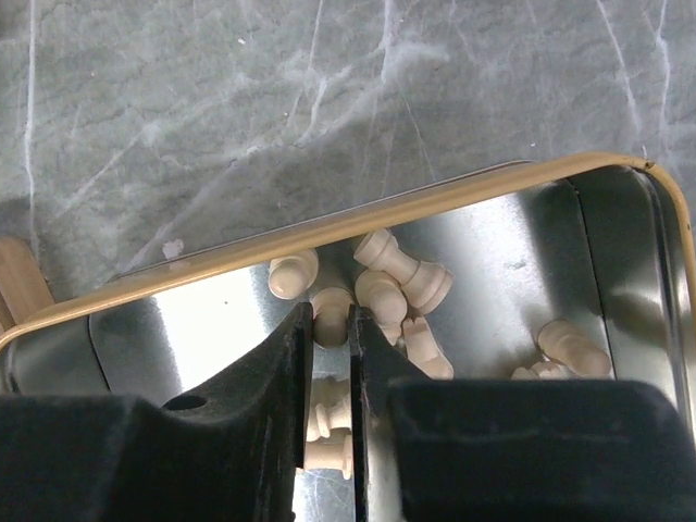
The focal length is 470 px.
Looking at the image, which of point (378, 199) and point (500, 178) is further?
point (378, 199)

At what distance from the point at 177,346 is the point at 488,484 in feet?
0.522

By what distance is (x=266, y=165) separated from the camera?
0.541 ft

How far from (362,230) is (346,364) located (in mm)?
75

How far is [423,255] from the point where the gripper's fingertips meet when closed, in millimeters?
42

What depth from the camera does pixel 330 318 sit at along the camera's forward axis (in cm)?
14.8

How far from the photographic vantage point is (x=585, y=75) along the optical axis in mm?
161

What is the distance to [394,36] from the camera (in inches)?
6.22

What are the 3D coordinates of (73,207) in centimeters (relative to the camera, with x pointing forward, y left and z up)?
(16.6, 9.7, 1.9)

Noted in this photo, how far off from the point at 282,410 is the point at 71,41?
14.8cm

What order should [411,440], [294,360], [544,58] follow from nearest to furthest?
1. [411,440]
2. [294,360]
3. [544,58]

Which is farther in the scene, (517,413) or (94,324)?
(94,324)

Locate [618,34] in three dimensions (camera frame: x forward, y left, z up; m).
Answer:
(0.159, -0.092, 0.077)

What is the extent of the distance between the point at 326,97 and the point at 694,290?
4.79 inches

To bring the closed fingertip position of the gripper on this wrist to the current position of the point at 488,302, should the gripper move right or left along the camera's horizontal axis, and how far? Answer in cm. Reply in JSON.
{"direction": "right", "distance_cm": 5.6}

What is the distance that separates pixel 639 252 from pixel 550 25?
0.082 metres

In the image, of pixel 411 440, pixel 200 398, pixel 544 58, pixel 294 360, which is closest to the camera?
pixel 411 440

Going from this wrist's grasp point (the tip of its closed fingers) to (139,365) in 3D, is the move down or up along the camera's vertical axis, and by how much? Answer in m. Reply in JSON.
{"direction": "down", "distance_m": 0.021}

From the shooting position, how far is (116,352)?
0.172 meters

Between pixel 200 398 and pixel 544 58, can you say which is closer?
pixel 200 398

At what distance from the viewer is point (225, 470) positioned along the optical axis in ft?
0.173

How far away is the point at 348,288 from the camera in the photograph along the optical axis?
0.168m

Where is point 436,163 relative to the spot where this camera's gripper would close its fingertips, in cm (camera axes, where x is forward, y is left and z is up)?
(1.6, -3.6, 5.2)

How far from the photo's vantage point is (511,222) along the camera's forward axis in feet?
0.544

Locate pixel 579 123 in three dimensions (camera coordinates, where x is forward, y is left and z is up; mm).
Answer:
(164, -81, 48)

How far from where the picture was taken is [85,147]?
0.163 metres

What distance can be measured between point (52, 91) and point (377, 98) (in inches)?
4.36
